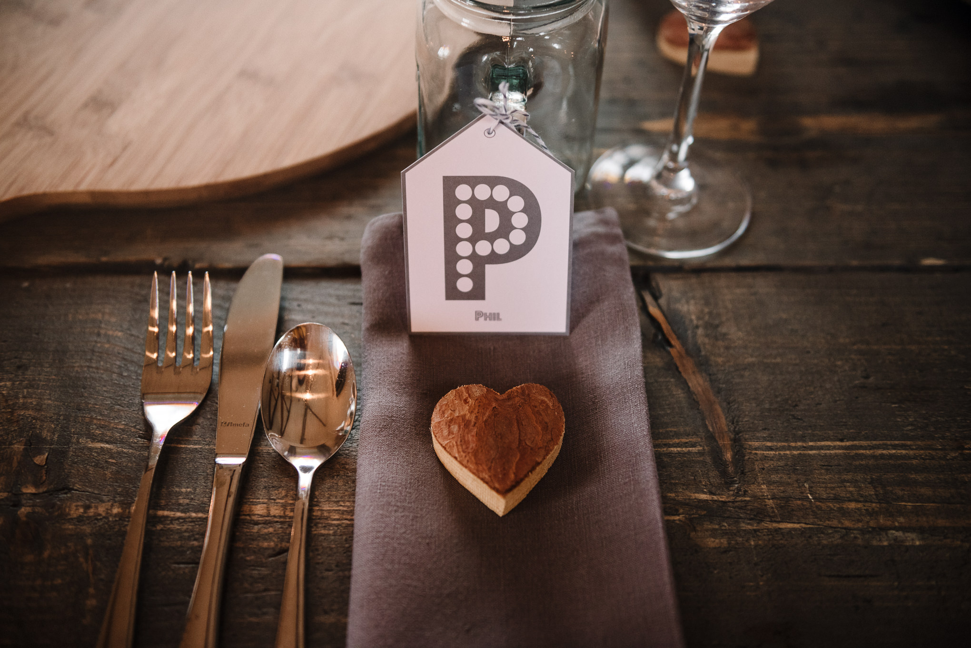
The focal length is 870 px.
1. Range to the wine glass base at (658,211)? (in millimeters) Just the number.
433
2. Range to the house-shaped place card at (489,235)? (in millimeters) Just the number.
345
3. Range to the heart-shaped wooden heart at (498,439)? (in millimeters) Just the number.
308
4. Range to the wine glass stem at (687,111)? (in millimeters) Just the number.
399
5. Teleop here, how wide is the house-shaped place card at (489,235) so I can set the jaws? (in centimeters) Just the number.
6.5
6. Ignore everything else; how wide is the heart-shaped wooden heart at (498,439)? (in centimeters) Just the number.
4.6
